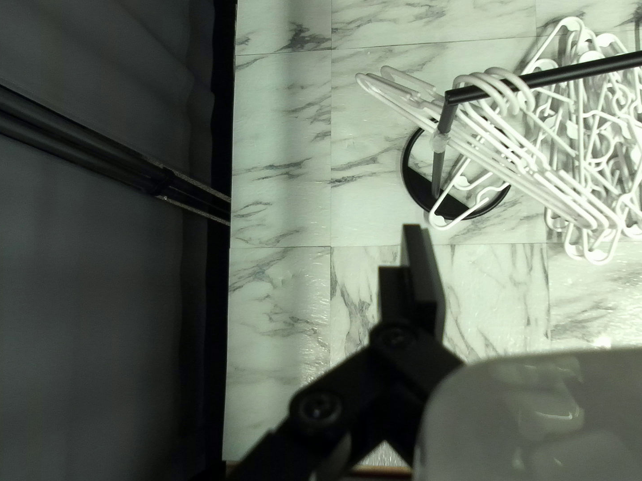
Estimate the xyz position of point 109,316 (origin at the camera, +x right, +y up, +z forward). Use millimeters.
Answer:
(-272, -99, 656)

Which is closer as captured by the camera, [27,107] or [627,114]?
[27,107]

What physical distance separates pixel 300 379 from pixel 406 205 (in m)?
0.294

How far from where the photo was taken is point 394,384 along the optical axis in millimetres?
102

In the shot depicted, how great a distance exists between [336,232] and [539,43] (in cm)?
40.5

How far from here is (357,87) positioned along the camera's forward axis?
2.465 feet

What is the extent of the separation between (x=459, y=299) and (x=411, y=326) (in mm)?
595

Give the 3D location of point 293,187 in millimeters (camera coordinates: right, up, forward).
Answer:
(-41, 80, 749)

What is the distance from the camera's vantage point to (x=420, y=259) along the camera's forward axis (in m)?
0.126

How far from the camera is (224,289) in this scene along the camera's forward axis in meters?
0.770

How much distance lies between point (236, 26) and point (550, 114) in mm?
505

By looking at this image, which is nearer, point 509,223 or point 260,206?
point 509,223

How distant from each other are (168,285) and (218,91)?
0.389 m

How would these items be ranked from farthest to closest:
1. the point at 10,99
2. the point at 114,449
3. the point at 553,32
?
the point at 553,32
the point at 114,449
the point at 10,99

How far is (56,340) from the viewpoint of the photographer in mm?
568

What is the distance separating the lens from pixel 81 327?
606 millimetres

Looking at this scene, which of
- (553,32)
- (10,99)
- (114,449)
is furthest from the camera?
(553,32)

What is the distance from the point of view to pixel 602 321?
24.73 inches

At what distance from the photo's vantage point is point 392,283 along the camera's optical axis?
13.2 centimetres

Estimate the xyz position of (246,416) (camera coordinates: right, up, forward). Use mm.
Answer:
(-106, -254, 712)

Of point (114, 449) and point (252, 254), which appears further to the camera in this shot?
point (252, 254)

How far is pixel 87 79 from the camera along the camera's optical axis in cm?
63.5

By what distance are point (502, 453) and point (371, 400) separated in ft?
0.117
